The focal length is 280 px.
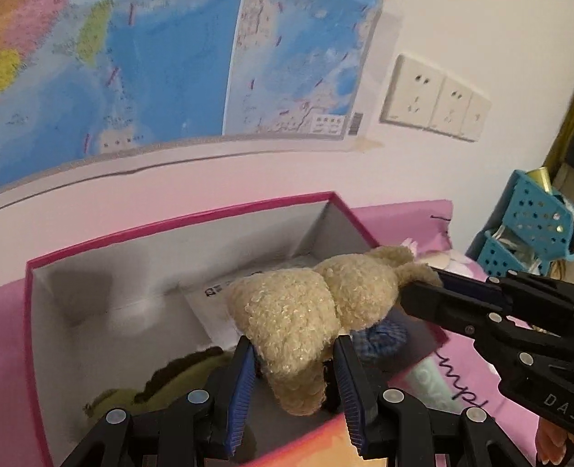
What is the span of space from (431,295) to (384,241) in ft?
1.01

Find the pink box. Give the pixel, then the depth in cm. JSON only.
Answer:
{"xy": [185, 229], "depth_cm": 21.5}

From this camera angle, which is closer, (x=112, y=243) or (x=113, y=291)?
(x=112, y=243)

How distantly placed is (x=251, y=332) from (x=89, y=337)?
20.8 centimetres

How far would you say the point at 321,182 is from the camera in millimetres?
320

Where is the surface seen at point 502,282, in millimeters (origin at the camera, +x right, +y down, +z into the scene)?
(121, 23, 121)

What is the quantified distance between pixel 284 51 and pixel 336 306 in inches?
8.12

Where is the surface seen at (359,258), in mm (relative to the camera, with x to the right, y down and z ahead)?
(35, 12, 132)

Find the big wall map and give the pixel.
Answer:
(135, 42)

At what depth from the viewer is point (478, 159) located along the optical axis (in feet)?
1.44

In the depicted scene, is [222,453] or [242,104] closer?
[222,453]

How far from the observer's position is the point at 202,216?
215mm

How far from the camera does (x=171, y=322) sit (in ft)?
0.79

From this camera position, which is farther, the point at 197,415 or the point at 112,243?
the point at 112,243

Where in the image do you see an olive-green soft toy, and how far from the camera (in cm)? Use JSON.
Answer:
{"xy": [167, 384], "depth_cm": 14.4}

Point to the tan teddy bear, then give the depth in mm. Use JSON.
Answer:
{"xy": [295, 311], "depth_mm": 111}

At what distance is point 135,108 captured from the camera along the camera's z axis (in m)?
0.18

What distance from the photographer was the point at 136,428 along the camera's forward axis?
0.192 feet

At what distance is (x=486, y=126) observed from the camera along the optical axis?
385 millimetres

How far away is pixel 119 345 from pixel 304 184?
254 millimetres

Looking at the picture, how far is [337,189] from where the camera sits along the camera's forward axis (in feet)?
1.11
